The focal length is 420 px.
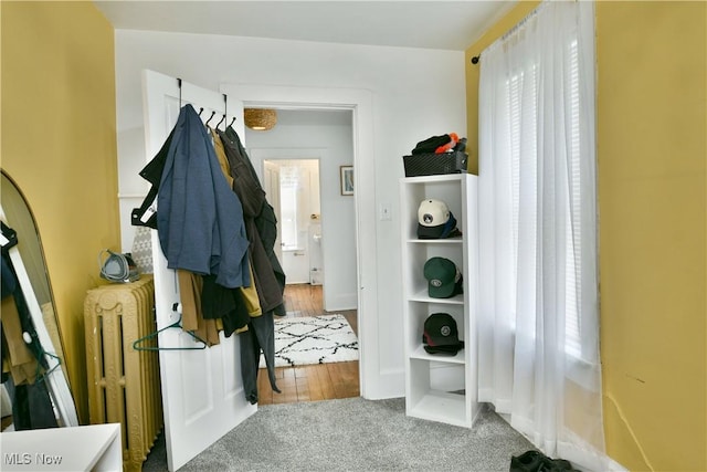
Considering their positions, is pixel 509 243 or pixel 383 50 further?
pixel 383 50

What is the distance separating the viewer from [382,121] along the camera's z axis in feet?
9.25

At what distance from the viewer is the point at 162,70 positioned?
250cm

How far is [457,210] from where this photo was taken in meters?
2.83

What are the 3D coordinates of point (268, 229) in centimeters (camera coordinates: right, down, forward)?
(-48, -4, 238)

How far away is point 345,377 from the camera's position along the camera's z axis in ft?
10.6

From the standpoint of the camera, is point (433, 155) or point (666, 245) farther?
point (433, 155)

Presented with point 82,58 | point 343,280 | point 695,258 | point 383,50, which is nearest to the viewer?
point 695,258

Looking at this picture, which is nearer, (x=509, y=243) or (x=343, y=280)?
(x=509, y=243)

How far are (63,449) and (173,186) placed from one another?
113 centimetres

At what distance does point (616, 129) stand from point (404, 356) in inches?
67.6

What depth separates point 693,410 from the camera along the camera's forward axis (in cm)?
142

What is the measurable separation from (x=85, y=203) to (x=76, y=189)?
105 millimetres

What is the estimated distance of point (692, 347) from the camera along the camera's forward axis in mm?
1414

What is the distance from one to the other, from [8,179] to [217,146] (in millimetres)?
969

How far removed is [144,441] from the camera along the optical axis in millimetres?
2018

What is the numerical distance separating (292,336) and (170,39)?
289 centimetres

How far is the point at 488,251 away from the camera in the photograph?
2.46m

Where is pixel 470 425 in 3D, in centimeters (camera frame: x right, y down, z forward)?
(67, 109, 241)

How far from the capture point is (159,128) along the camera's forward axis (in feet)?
6.77

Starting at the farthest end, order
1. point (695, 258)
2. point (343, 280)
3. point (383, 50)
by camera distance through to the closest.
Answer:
point (343, 280)
point (383, 50)
point (695, 258)

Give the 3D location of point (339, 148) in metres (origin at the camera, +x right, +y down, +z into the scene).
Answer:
(-0.18, -1.13, 5.40)

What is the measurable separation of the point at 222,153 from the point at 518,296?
5.77 ft
